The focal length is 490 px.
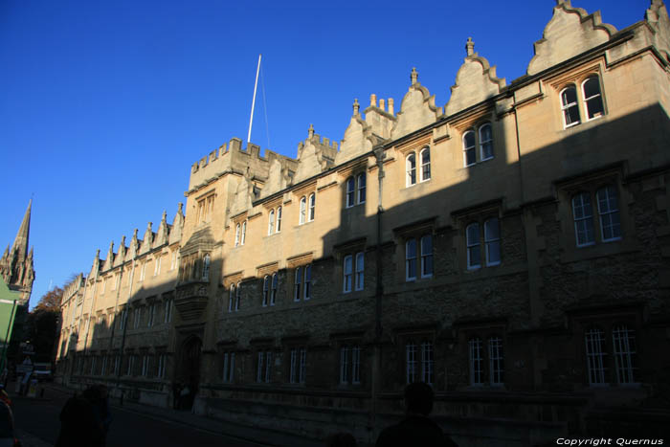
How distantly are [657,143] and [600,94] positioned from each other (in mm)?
2475

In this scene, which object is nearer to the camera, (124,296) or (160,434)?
(160,434)

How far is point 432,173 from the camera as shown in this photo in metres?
18.6

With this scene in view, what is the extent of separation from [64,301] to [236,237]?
58.5 meters

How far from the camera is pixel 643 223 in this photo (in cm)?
1257

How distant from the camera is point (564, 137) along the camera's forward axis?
14.8 metres

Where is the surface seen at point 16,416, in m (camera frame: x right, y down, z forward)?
(-13.78, 8.37, 21.22)

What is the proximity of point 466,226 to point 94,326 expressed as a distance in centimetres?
4671

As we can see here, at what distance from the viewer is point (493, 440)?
1323 centimetres

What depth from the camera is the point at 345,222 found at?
2195 cm

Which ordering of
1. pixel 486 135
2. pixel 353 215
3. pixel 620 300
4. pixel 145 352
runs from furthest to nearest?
1. pixel 145 352
2. pixel 353 215
3. pixel 486 135
4. pixel 620 300

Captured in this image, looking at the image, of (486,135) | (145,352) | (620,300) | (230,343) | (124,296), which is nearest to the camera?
(620,300)

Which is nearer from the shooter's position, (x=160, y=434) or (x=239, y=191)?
(x=160, y=434)

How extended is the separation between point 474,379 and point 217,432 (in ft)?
36.8

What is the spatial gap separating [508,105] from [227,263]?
62.9ft

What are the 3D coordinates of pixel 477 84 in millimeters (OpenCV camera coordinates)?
(5185, -5063, 17875)

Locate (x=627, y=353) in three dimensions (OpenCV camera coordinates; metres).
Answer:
(7.24, 3.23, 12.14)

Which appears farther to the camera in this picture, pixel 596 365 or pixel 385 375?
pixel 385 375

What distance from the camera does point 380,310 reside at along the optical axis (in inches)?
735

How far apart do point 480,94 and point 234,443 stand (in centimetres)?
1521

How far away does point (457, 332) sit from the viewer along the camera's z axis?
15.9m

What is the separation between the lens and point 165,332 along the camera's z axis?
3569 centimetres

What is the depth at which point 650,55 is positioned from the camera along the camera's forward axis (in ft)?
44.4
